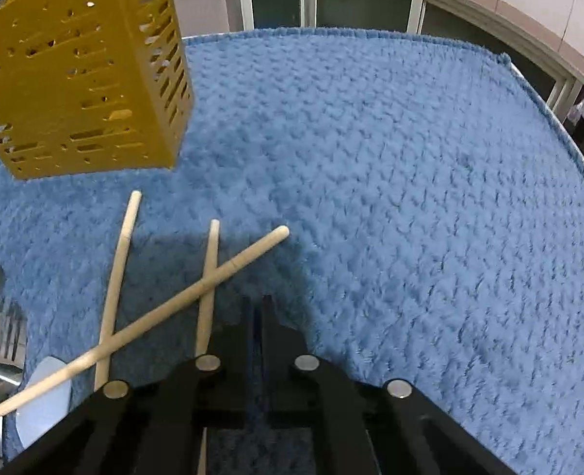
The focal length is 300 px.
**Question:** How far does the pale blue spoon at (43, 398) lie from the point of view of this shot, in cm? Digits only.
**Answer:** 8.4

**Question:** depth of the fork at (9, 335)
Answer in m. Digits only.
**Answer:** 0.094

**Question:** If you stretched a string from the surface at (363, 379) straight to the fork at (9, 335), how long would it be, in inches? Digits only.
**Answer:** 6.7

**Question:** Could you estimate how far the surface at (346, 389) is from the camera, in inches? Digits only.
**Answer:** 2.7

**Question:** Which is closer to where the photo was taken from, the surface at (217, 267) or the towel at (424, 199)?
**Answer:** surface at (217, 267)

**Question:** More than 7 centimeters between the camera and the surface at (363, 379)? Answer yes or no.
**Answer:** Yes

